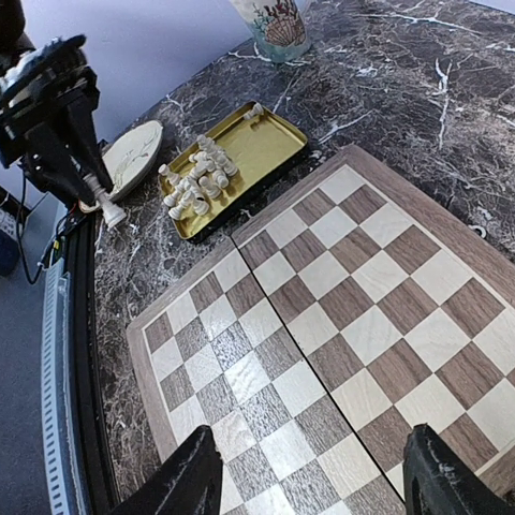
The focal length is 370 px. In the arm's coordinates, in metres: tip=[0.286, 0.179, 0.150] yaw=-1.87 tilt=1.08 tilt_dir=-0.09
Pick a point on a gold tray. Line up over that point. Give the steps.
Gold tray: at (260, 144)
Spot straight below the gripper: (389, 459)
Gap right in the picture ≈ -0.120 m
Gap up in the picture ≈ 0.349 m
Picture right, in the arm's axes = (cos(yaw), sin(yaw)) = (cos(-1.87), sin(-1.87)) = (-0.295, -0.956)
Picture up, in the arm's axes = (-sin(yaw), cos(yaw)) = (0.956, -0.295)
Move = gap right * picture right + gap up * picture up = -0.120 * (-0.295, -0.956) + 0.349 * (0.956, -0.295) = (0.369, 0.012) m
Goal = tip + move = (0.286, 0.179) + (0.369, 0.012) = (0.655, 0.191) m
Length of the move = sqrt(0.369^2 + 0.012^2) = 0.369 m
Lined up to begin with (within 0.02 m)? 0.369 >= 0.02, so no
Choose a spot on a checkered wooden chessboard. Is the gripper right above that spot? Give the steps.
Checkered wooden chessboard: at (340, 290)
Spot straight below the gripper: (389, 459)
Gap right in the picture ≈ -0.024 m
Gap up in the picture ≈ 0.116 m
Picture right, in the arm's axes = (cos(yaw), sin(yaw)) = (cos(-1.87), sin(-1.87)) = (-0.295, -0.956)
Picture up, in the arm's axes = (-sin(yaw), cos(yaw)) = (0.956, -0.295)
Move = gap right * picture right + gap up * picture up = -0.024 * (-0.295, -0.956) + 0.116 * (0.956, -0.295) = (0.118, -0.011) m
Goal = tip + move = (0.286, 0.179) + (0.118, -0.011) = (0.404, 0.168) m
Length of the move = sqrt(0.118^2 + (-0.011)^2) = 0.119 m
Lined up (within 0.02 m)? 0.119 >= 0.02, so no
